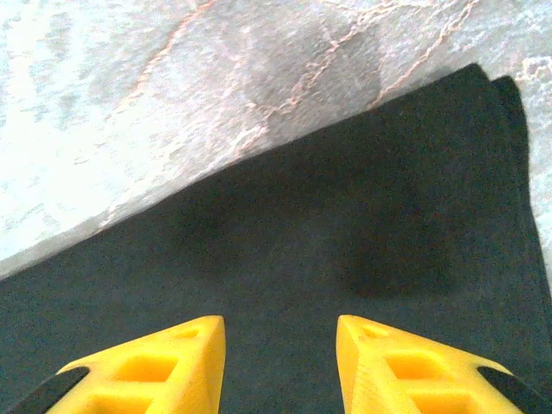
Question: please estimate depth for point (246, 303)
Answer: 11.5cm

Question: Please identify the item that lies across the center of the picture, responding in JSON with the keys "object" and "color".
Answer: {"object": "folded piece of cloth", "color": "black"}

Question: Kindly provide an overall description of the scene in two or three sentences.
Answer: A dark, folded piece of fabric lies on a pale gray surface with reddish-brown veins resembling marble. Two yellow gripper fingers extend into view from the bottom edge of the photo. Bright light reflects off the surface toward the upper left.

Question: Looking at this photo, what's the depth of the point @ (346, 224)?
Answer: 9.8cm

Question: Can you estimate how far the point @ (346, 224) is from point (246, 303)?
Answer: 4.5cm

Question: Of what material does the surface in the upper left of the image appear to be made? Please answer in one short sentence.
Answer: It appears to be made of marble or a similar veined stone.

